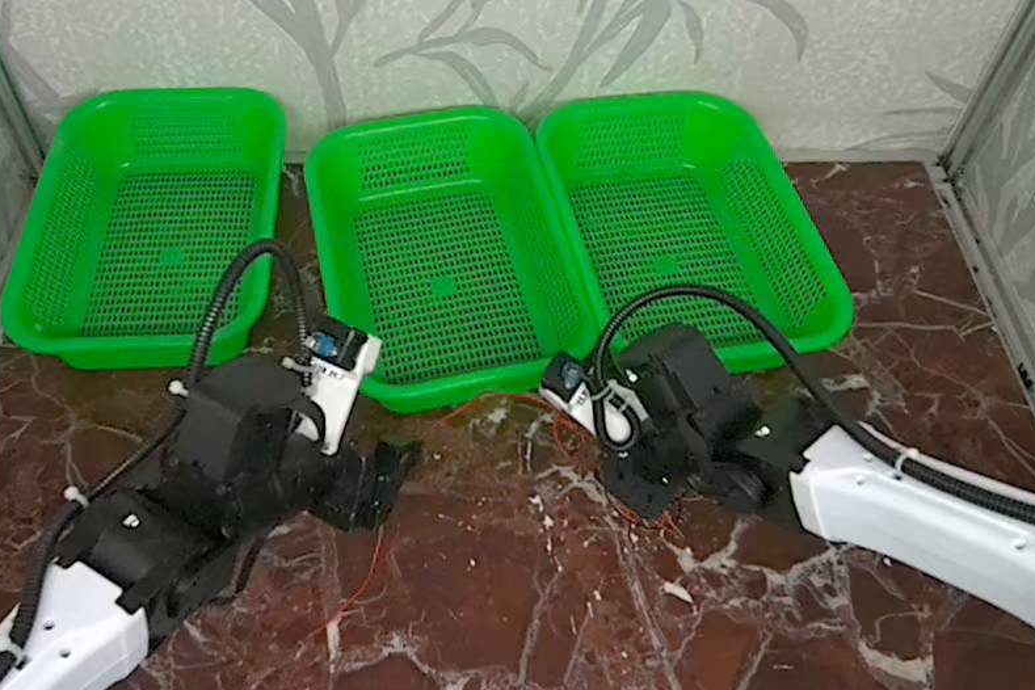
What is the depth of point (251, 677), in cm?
83.9
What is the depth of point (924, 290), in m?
1.109
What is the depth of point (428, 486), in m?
0.954
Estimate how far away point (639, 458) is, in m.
0.769
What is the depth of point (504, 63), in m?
1.172
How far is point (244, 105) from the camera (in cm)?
118.5
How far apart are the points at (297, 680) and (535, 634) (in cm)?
21.2
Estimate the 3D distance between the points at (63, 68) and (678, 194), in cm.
76.6
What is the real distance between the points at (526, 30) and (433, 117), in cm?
15.5
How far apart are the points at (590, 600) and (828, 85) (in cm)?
70.6
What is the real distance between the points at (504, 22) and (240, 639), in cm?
71.1
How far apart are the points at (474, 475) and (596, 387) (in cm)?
24.6
